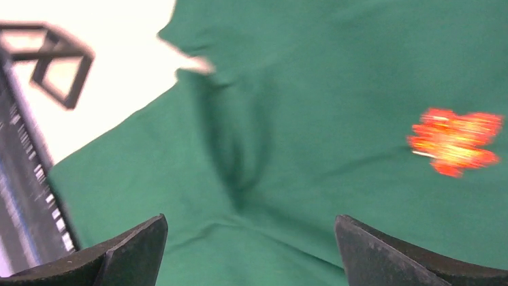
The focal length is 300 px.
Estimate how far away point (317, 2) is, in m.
0.23
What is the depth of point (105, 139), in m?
0.32
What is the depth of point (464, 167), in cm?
19.6
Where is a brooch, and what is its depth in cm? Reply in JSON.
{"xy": [455, 141], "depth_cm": 19.7}
